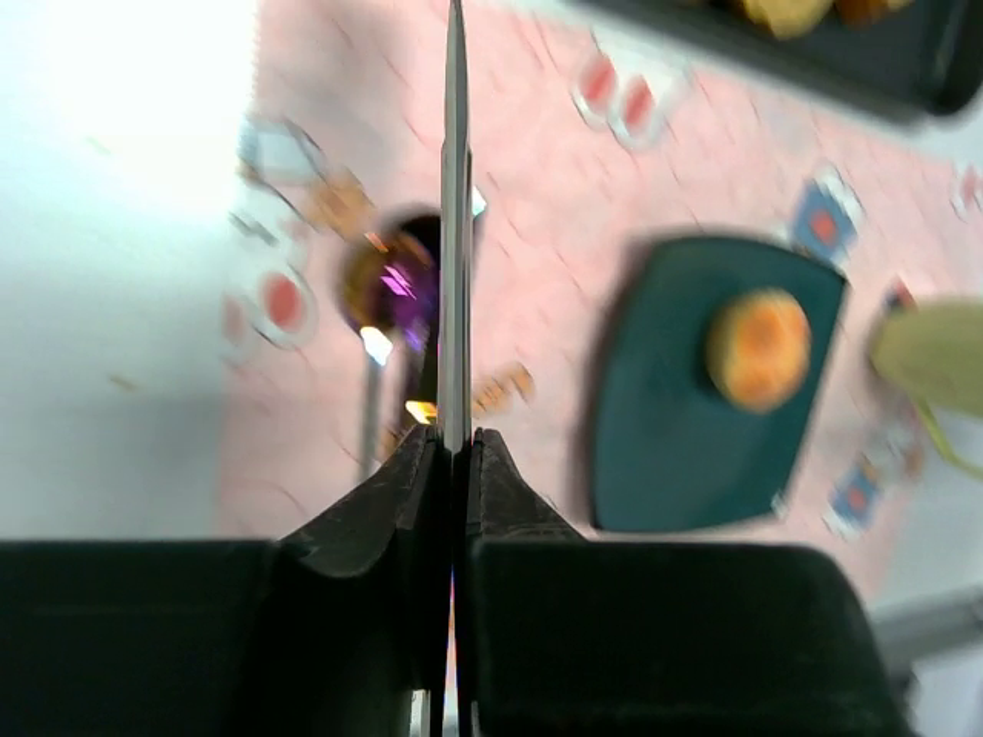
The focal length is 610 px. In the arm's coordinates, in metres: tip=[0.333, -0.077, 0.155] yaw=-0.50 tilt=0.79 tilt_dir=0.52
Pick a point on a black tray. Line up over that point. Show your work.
Black tray: pixel (916, 57)
Where the gripper would land: (324, 346)
Offset right in the picture ≈ 0.387 m
Offset up in the picture ≈ 0.160 m
Picture right, in the arm's axes = (cos(yaw), sin(yaw)) = (cos(-0.50), sin(-0.50)) = (0.878, -0.479)
Picture up, in the arm's axes = (-sin(yaw), cos(yaw)) = (0.479, 0.878)
Move = offset right × picture right + offset up × picture up = 0.387 × (0.878, -0.479) + 0.160 × (0.479, 0.878) = (0.416, -0.045) m
Goal = tip + move = (0.333, -0.077) + (0.416, -0.045) = (0.749, -0.122) m
Distance to move = √(0.416² + (-0.045)²) = 0.418 m
Lined up before moving (within 0.02 m)? 0.418 ≥ 0.02, so no
